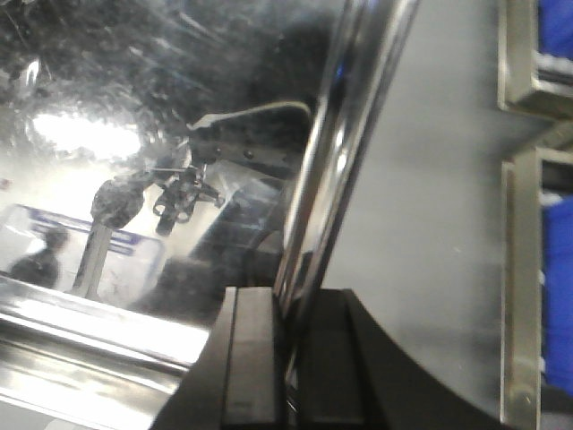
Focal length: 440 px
Relative to the camera, the surface at 53,64 sits at a depth of 20.6 cm.
The distance from the silver tray @ 133,134 to the surface at 394,64 is 13.9 cm.
The silver tray @ 133,134 appears at a camera distance of 20.3 cm.
Straight-line distance, the surface at 53,64 to the surface at 356,175: 17.1 cm.
Going straight from the surface at 151,75 to the surface at 4,64 covers 7.3 cm.
Along the camera's viewing axis, the surface at 394,64 is 10.0 cm out.
